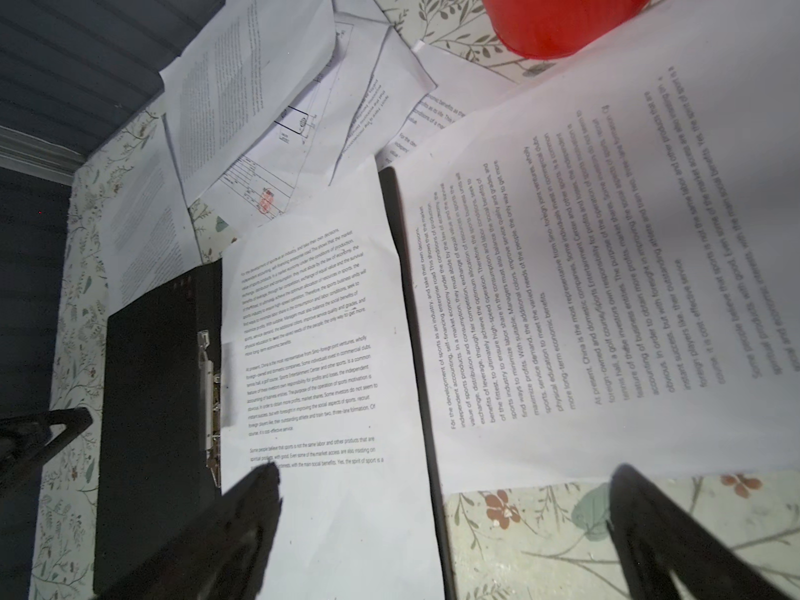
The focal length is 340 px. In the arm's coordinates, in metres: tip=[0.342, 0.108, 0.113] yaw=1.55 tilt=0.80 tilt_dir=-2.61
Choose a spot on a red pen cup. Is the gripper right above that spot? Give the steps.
Red pen cup: pixel (540, 28)
Where the gripper would land: (531, 425)
Error right in the image ≈ 0.023 m
Error up in the image ≈ 0.199 m
Image right, in the arm's axes = (cos(yaw), sin(yaw)) = (cos(1.55), sin(1.55)) = (0.021, 1.000)
Image up, in the arm's axes = (-sin(yaw), cos(yaw)) = (-1.000, 0.021)
Move = error right · image right + error up · image up = 0.023 · (0.021, 1.000) + 0.199 · (-1.000, 0.021) = (-0.199, 0.027) m
Goal = tip + move = (0.342, 0.108) + (-0.199, 0.027) = (0.143, 0.135) m
Length of the move = √((-0.199)² + 0.027²) = 0.201 m
Lined up (within 0.02 m)? 0.201 ≥ 0.02, so no
